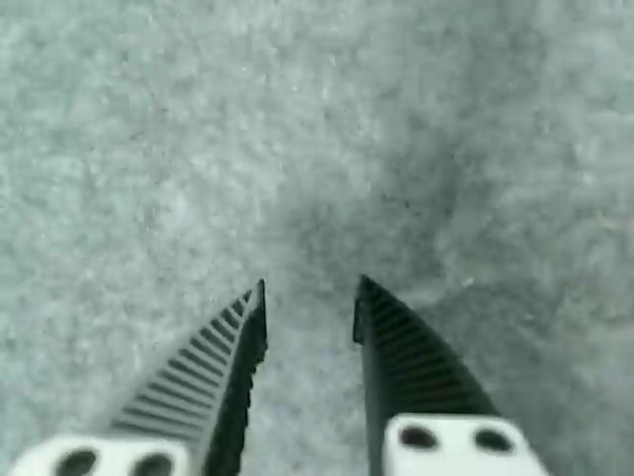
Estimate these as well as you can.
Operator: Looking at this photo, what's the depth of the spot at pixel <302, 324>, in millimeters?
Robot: 143 millimeters
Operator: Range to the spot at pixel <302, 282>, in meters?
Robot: 0.142 meters
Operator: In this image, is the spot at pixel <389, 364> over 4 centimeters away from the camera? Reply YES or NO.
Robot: YES
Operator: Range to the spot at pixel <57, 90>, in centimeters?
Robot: 14.6 centimeters
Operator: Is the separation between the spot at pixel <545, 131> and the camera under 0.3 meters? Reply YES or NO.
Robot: YES
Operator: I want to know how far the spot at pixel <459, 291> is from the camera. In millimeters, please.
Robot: 139 millimeters
